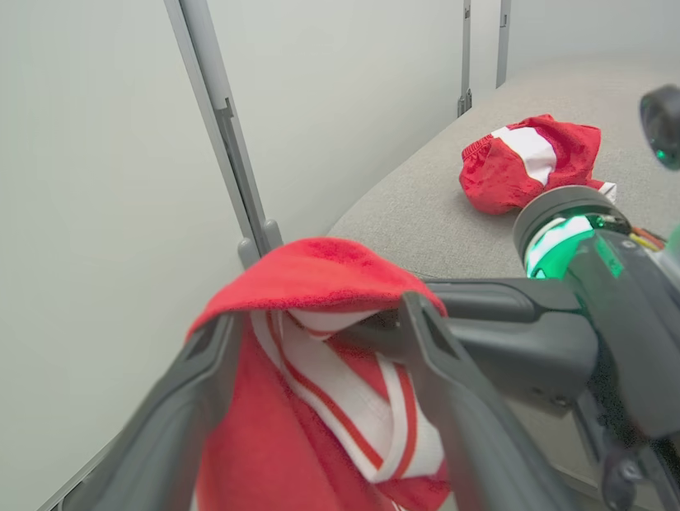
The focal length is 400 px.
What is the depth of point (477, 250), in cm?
47.8
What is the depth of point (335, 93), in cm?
94.6
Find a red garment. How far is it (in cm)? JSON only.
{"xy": [533, 158], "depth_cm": 44.6}
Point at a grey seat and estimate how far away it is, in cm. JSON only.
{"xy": [412, 218], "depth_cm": 55.9}
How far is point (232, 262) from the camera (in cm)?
81.7
